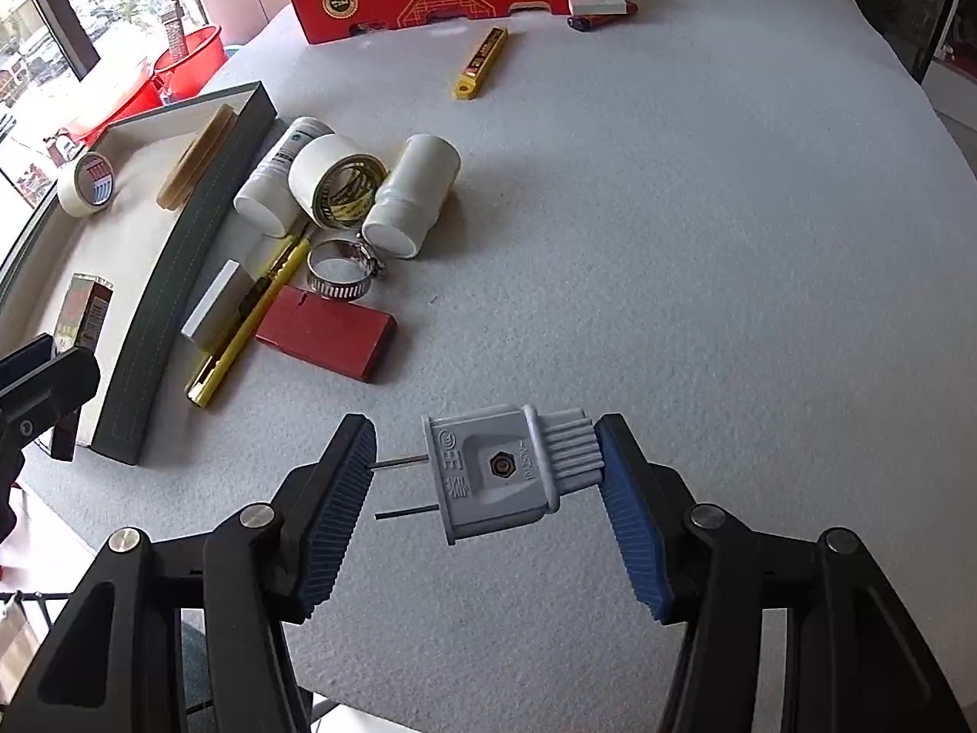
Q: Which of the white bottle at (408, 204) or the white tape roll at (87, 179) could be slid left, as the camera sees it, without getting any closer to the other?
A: The white tape roll
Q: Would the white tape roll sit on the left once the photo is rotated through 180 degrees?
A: No
